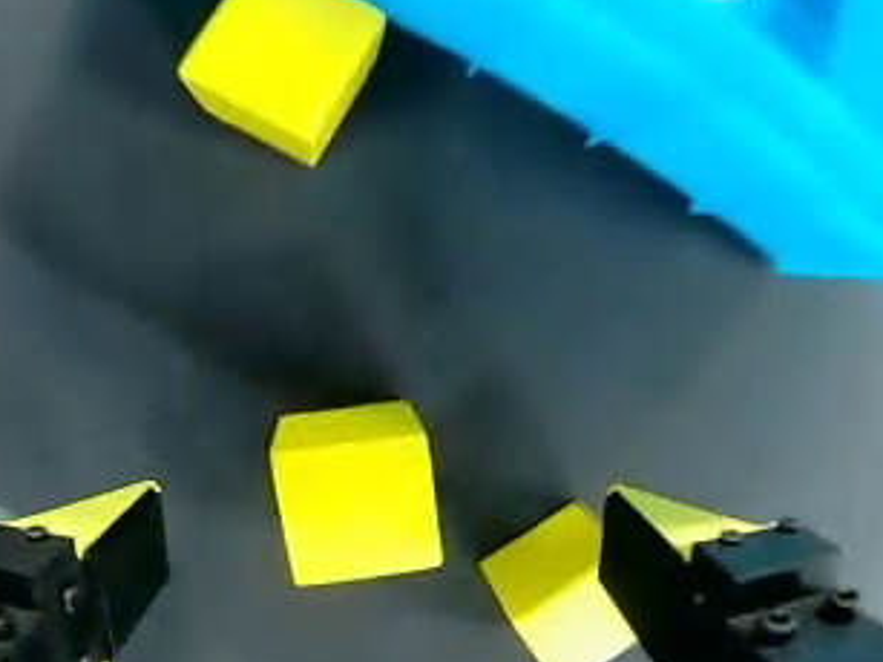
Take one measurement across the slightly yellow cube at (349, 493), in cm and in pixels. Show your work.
Physical size ≈ 3.0 cm
Edge pixels: (276, 503), (433, 483)
Apparent size = √((433 - 276)² + (503 - 483)²) = 158 px
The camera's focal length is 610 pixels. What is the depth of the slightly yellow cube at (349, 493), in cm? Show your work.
Depth = focal length · physical size / apparent size = 610 · 3.0 / 158 = 11.6 cm
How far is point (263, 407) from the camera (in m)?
0.138
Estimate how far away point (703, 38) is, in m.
0.077
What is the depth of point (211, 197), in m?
0.137
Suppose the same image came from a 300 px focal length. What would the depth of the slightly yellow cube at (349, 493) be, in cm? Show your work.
Depth = focal length · physical size / apparent size = 300 · 3.0 / 158 = 5.7 cm
